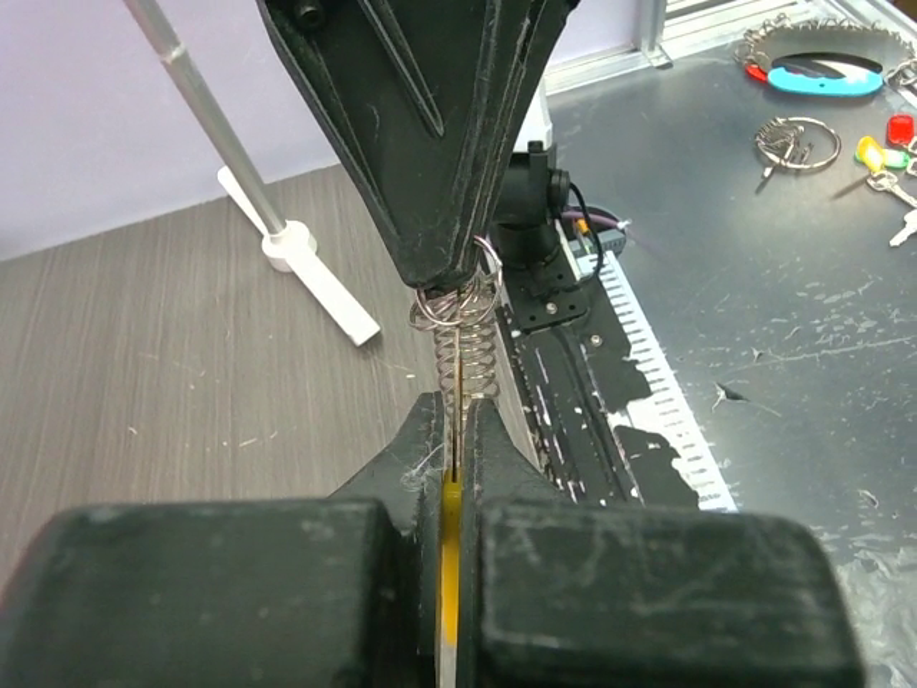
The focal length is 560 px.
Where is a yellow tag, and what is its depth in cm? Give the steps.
Pixel: (870, 151)
Opposite edges: (859, 140), (883, 167)
Size in the image = √((883 - 859)² + (167 - 140)²) = 36 px
Real size ≈ 3.7 cm
Depth = focal length × real size / size in the image = 560 × 3.7 / 36 = 57.6 cm
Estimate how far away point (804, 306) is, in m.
0.510
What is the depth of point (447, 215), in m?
0.128
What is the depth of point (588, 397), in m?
0.504
